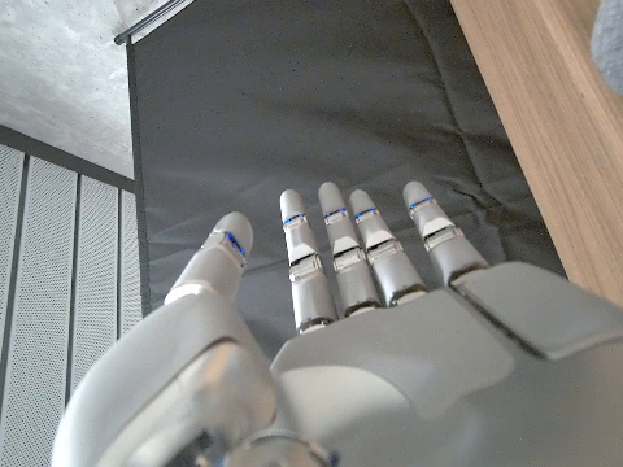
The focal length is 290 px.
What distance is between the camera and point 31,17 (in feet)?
2.775

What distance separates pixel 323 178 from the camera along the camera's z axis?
54.3cm

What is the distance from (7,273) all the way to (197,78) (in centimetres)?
99.7

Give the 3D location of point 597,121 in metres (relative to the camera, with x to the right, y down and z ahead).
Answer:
(0.231, -0.083, 0.233)

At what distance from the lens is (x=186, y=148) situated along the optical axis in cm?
72.9

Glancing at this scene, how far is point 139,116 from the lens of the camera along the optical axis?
837mm

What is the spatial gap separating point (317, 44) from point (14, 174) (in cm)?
131.1

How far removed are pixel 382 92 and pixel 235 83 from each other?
35.9 centimetres

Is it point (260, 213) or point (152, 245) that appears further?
point (152, 245)

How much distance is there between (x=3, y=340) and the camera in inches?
38.86

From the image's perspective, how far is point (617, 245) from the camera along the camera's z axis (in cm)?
24.2

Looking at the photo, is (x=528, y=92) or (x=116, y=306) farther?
(x=116, y=306)

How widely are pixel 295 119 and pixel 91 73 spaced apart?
0.905 meters

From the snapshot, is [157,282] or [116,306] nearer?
[157,282]

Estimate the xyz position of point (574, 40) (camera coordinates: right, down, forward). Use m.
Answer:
(0.214, -0.144, 0.238)

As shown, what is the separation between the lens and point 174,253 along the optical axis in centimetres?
69.4

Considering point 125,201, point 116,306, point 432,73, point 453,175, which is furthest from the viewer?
point 125,201

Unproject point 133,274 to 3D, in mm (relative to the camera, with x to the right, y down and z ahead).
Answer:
(-888, 188, 1439)

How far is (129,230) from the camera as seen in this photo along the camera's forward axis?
4.904 feet

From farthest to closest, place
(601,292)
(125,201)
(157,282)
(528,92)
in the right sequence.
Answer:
(125,201), (157,282), (528,92), (601,292)

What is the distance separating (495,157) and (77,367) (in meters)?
1.511

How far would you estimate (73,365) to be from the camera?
1125mm

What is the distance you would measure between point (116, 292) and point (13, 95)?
780 mm
